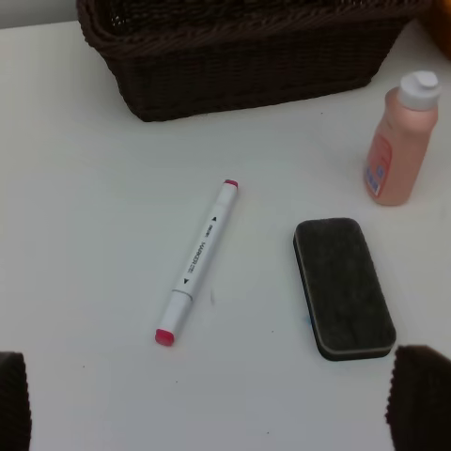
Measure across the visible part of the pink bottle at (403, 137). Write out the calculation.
Actual size ≈ 4.0 cm
Edges: (376, 129), (428, 144)
Apparent size = √((428 - 376)² + (144 - 129)²) = 54 px
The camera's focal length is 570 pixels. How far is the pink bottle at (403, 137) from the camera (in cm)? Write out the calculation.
Distance = focal length · actual size / apparent size = 570 · 4.0 / 54 = 42.2 cm
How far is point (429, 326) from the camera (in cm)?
42.3
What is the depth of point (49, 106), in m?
0.574
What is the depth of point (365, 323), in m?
0.405
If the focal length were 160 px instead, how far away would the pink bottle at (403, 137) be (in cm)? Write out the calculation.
Distance = focal length · actual size / apparent size = 160 · 4.0 / 54 = 11.9 cm
